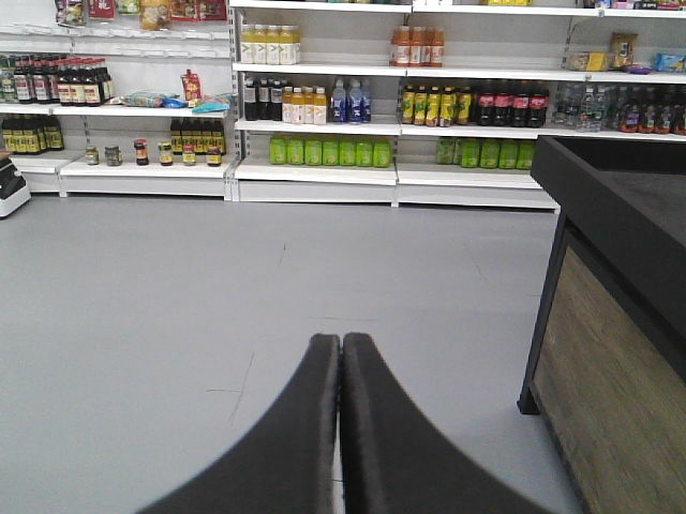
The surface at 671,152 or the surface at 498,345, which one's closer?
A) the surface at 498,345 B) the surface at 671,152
B
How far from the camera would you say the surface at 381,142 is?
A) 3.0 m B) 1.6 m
A
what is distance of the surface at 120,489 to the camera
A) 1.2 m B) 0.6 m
A
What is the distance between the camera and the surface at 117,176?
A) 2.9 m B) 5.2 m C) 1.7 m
A
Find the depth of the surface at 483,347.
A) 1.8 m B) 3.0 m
A
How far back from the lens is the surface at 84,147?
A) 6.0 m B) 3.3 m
B
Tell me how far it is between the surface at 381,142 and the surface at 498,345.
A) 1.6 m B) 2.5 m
A
